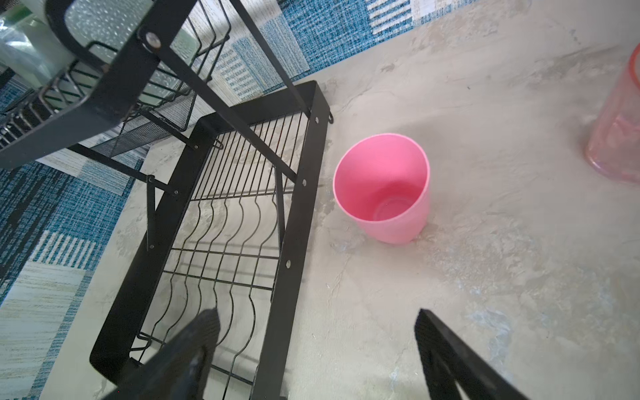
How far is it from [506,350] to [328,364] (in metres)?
0.162

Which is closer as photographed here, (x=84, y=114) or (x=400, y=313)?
(x=84, y=114)

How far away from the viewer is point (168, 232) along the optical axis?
40.3cm

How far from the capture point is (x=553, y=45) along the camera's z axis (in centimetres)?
26.6

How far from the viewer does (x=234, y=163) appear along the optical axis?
0.448 m

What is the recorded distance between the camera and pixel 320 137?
335 mm

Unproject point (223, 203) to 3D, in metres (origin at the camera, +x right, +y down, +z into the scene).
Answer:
(-0.166, 0.011, 0.401)

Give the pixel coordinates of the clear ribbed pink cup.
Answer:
(620, 132)

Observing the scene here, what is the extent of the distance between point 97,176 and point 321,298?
0.769 meters

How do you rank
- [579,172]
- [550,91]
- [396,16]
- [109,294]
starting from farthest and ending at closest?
[109,294] > [396,16] > [550,91] > [579,172]

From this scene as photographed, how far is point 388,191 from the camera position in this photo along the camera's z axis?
272 millimetres

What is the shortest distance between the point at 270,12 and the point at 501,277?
506 millimetres

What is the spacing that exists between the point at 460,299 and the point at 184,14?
31.9 cm

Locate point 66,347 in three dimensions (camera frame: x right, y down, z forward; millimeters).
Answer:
(-540, 303, 485)

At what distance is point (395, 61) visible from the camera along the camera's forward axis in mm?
372

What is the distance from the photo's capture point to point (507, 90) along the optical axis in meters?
0.270

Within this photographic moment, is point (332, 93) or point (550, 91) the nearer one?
point (550, 91)

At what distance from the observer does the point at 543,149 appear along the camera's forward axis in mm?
229
